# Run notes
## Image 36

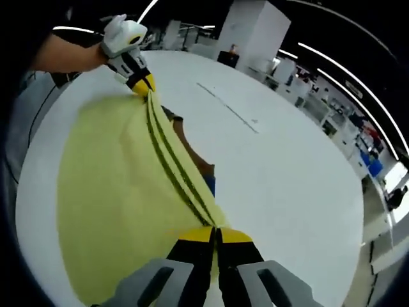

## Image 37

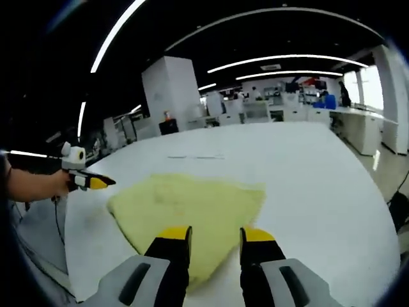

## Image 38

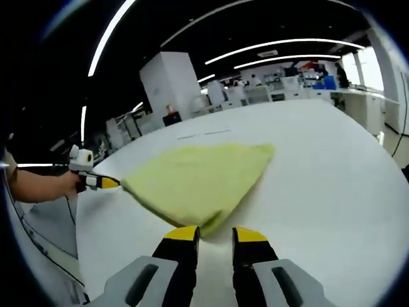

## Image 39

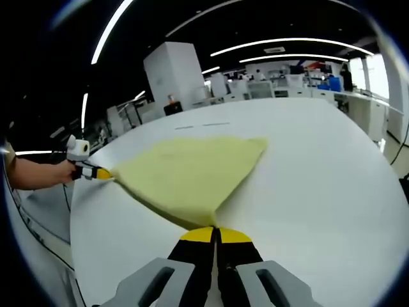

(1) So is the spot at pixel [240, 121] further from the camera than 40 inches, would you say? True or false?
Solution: False
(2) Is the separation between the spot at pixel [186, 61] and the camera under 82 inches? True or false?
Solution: False
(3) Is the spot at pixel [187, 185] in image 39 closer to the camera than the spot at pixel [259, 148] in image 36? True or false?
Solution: True
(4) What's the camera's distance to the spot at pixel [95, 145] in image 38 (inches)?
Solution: 160 inches
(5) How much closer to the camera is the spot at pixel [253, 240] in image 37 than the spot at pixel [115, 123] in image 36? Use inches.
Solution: 4 inches
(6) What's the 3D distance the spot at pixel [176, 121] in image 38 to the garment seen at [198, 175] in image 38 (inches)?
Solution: 113 inches
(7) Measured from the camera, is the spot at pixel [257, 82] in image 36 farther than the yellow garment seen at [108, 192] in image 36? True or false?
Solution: True
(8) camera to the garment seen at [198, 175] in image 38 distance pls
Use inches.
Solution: 9 inches
